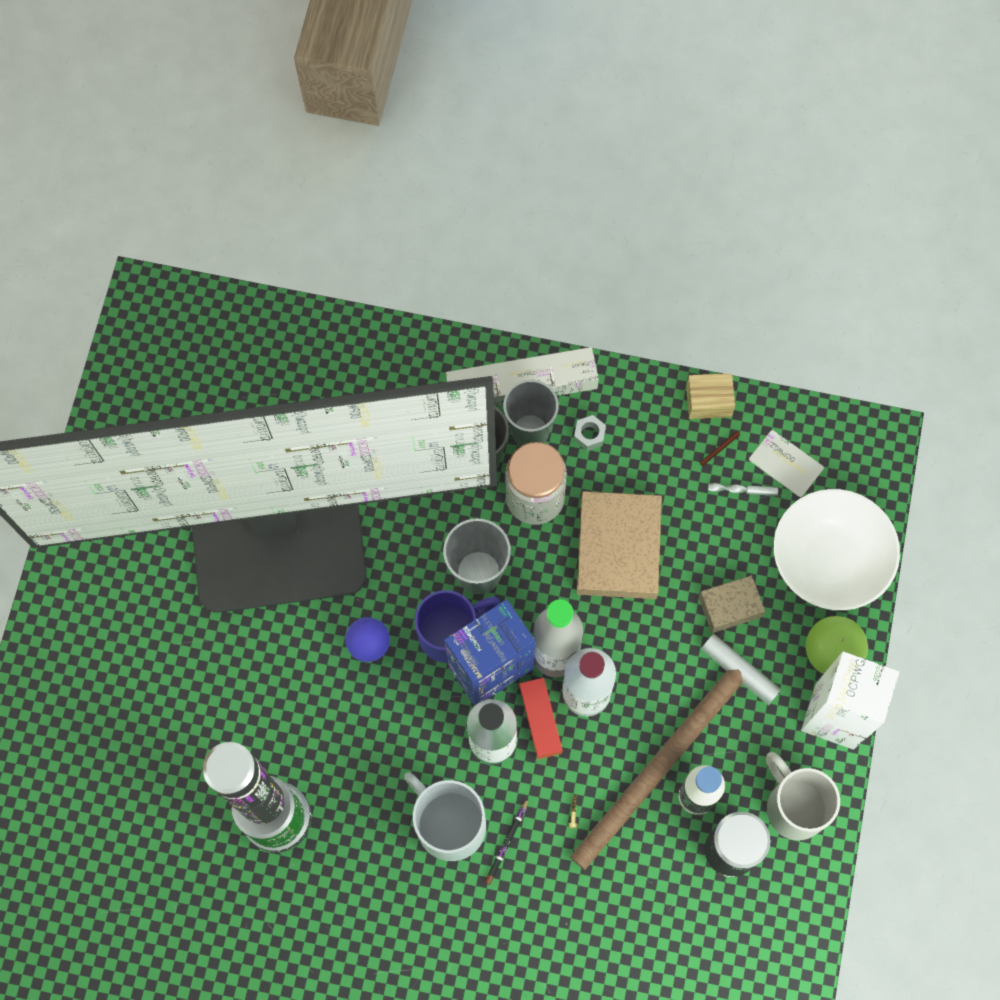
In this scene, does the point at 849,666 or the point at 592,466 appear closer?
the point at 849,666

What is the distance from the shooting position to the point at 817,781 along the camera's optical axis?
217.2 cm

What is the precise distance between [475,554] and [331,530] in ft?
0.628

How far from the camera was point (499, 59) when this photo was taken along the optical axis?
3.486 m

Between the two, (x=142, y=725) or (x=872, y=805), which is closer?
(x=142, y=725)

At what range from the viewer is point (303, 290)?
3.342 metres

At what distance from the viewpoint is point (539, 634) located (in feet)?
6.966

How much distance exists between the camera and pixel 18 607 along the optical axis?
2296 millimetres

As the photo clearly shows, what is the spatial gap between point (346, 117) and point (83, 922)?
1797mm

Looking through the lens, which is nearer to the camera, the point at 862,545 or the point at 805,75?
the point at 862,545

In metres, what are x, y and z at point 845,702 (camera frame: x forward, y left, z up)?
(2.053, -0.402, -0.236)

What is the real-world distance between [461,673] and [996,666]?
4.382 feet

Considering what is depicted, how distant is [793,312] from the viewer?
130.73 inches

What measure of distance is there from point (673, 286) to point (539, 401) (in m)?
1.090

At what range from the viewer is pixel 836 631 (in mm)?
2206

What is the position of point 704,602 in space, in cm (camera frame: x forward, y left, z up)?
(226.0, -26.2, -13.1)

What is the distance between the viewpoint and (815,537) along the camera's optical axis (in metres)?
2.311
